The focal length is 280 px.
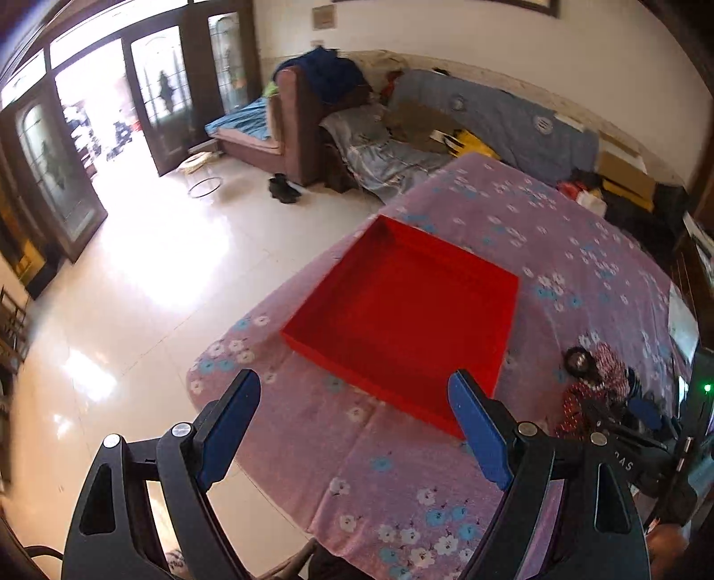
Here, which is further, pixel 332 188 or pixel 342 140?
pixel 332 188

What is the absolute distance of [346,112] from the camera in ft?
4.977

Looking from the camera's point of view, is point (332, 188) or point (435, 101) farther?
point (332, 188)

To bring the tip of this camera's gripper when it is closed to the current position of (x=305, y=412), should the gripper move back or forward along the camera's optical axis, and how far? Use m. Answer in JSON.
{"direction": "forward", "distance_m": 0.141}

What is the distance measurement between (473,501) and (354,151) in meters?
1.672

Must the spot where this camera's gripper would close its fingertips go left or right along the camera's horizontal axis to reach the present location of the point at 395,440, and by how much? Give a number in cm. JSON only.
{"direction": "right", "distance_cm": 4.2}

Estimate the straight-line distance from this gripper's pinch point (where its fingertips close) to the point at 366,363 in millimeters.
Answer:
181

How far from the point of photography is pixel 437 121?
1.434 meters

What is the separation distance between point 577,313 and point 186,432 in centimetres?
50.8

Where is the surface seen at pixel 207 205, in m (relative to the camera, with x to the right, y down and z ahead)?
(-1.193, -0.748, 1.897)

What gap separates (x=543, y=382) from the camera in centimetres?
28.5

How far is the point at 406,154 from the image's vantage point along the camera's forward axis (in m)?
1.387

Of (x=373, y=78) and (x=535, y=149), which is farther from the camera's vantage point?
(x=373, y=78)

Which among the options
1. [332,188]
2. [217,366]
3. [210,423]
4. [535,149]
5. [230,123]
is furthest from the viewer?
[230,123]

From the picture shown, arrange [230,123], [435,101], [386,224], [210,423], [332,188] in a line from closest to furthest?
[210,423] < [386,224] < [435,101] < [332,188] < [230,123]

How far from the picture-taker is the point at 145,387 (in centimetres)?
103.2

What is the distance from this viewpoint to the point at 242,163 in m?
2.300

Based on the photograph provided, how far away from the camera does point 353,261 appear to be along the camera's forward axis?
1.233 ft

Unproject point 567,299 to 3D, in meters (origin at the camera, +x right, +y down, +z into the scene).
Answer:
(0.360, 0.003, 0.364)

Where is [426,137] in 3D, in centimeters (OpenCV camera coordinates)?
(44.0, -99.2, 144.5)

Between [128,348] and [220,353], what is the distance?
1420mm

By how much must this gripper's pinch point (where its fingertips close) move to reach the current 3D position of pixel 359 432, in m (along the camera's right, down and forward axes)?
(0.004, 0.105, 0.129)

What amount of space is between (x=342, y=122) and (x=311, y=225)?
2.308 feet

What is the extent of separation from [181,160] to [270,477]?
11.816ft

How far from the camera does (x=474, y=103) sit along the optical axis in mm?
1288

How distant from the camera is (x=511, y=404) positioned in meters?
0.272

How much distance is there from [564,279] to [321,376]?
0.444 m
